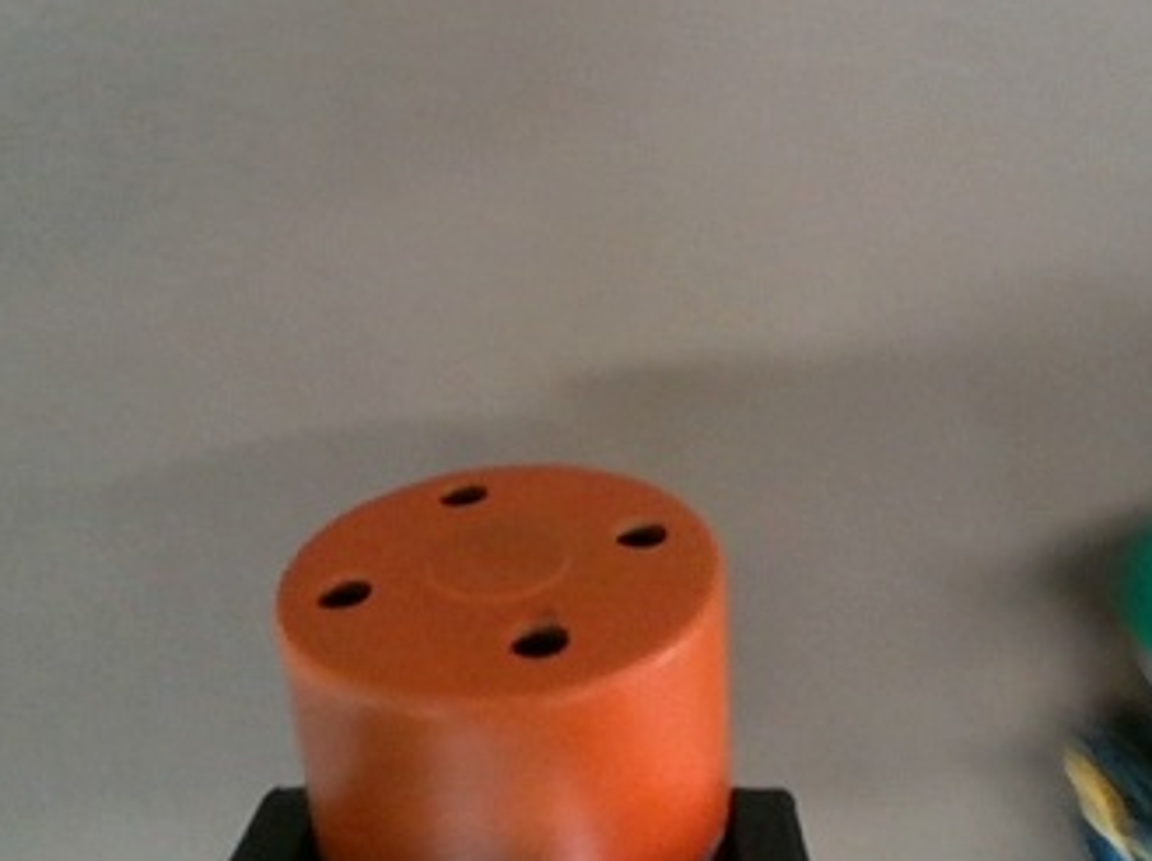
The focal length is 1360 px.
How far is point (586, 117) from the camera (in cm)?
16.6
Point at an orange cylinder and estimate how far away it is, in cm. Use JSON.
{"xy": [502, 631], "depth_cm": 12.9}
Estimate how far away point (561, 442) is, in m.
0.187
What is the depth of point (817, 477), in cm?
19.2
